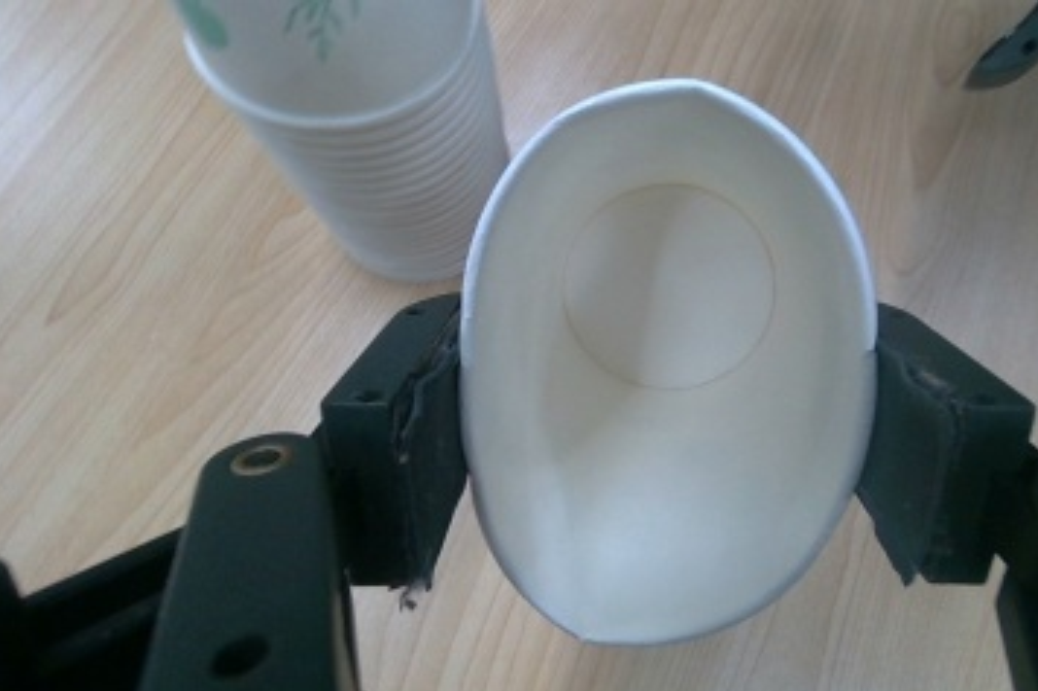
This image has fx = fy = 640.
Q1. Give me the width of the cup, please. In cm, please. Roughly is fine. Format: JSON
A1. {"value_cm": 6}

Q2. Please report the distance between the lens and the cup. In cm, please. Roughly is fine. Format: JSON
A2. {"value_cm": 15}

